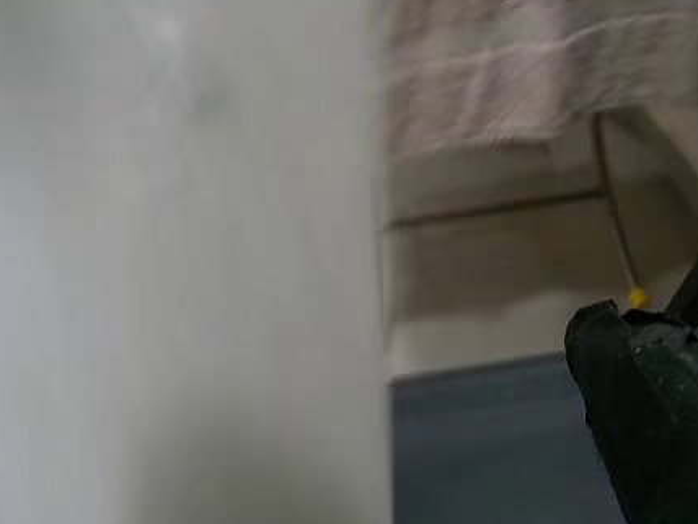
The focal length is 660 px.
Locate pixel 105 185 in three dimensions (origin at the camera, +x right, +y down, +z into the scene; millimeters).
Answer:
(-19, -6, 51)

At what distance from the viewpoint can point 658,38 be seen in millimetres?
658

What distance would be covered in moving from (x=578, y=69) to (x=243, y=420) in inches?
27.80

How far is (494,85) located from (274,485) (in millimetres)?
718

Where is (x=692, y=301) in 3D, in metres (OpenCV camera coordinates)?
(0.341, 0.040, 0.685)

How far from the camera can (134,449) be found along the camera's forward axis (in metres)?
0.057

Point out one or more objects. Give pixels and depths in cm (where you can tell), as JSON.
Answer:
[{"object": "broad white table leg", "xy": [144, 314]}, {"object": "striped beige towel", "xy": [581, 49], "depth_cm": 67.6}]

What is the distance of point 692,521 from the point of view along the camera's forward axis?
69 millimetres

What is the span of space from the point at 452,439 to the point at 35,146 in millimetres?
208

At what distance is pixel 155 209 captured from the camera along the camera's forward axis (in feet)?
0.171

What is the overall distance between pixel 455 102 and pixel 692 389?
0.700 m

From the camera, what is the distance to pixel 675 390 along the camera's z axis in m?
0.073

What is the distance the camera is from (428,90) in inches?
28.96

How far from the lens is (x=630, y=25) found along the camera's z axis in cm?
65.3

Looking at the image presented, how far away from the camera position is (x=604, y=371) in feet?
0.282
